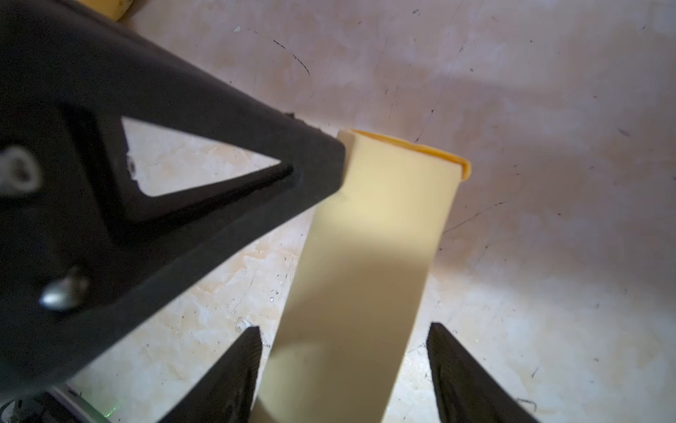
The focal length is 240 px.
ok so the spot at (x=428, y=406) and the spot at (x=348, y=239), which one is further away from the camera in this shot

The spot at (x=428, y=406) sits farther back.

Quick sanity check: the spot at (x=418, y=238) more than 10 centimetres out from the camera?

no

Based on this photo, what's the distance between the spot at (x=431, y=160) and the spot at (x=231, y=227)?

~5.7 centimetres

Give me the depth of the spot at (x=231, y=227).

It's 6.0 centimetres away.

